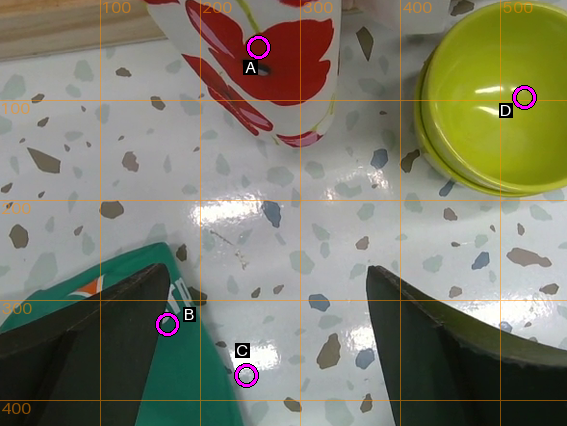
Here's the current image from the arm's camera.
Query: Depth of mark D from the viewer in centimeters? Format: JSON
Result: {"value_cm": 24.3}
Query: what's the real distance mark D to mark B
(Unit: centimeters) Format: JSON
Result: {"value_cm": 27.3}
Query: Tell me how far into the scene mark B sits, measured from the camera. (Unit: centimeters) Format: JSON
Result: {"value_cm": 23.5}
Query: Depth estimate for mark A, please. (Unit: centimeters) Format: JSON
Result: {"value_cm": 12.4}
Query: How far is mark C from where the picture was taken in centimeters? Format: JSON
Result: {"value_cm": 27.2}
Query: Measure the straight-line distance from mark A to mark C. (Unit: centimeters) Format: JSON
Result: {"value_cm": 22.8}
